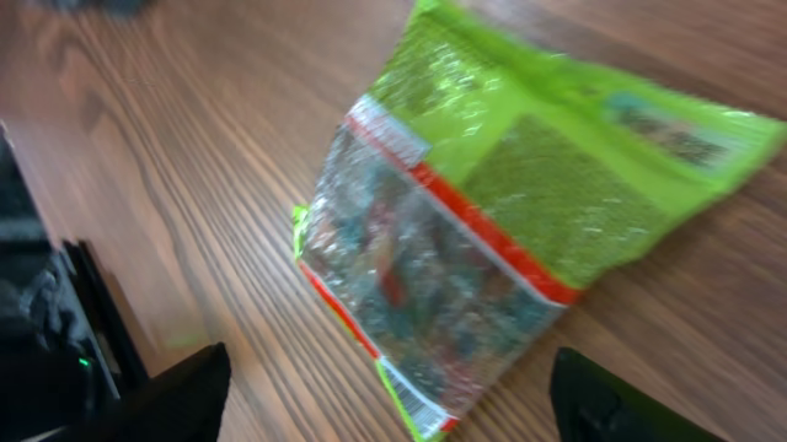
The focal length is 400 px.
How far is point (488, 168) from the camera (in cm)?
14.9
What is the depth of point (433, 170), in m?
0.158
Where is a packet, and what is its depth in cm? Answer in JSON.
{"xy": [520, 163], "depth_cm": 14.5}
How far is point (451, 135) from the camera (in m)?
0.156
